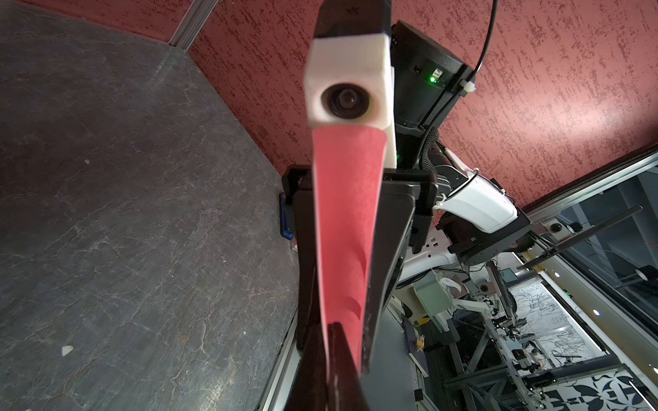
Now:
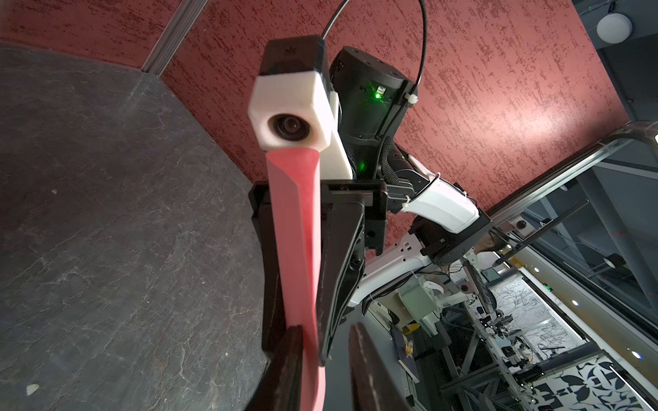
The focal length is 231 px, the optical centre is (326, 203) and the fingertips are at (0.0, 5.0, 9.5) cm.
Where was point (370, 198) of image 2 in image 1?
[417, 190]
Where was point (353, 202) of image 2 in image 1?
[401, 194]
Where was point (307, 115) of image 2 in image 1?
[374, 86]
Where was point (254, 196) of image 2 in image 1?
[288, 180]
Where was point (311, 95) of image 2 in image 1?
[381, 60]
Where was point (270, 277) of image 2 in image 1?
[307, 269]
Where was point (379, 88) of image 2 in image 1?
[436, 70]
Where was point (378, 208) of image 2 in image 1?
[424, 202]
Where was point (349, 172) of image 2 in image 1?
[393, 160]
